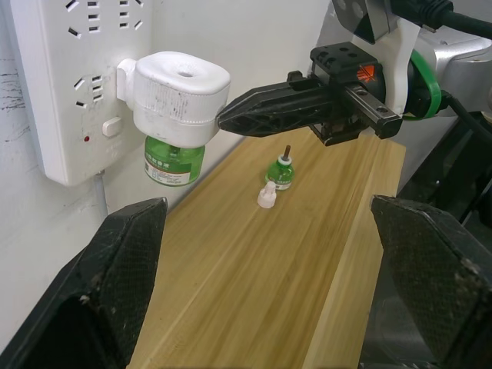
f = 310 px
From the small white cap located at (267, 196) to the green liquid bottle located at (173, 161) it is 263 mm.
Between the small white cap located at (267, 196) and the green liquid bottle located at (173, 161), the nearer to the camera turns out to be the green liquid bottle.
